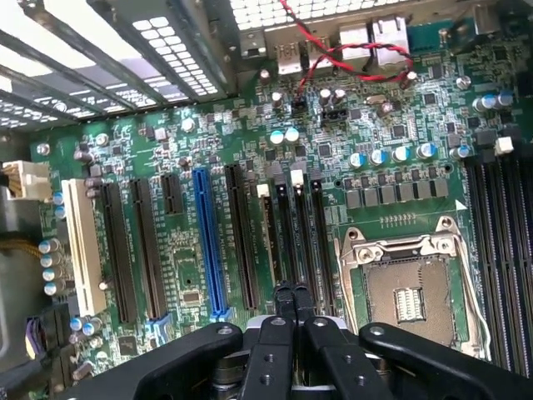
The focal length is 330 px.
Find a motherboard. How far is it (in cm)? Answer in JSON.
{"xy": [193, 207], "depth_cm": 21.1}
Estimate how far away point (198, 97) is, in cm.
20.0
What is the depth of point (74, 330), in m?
0.210
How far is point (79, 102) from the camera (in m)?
0.185
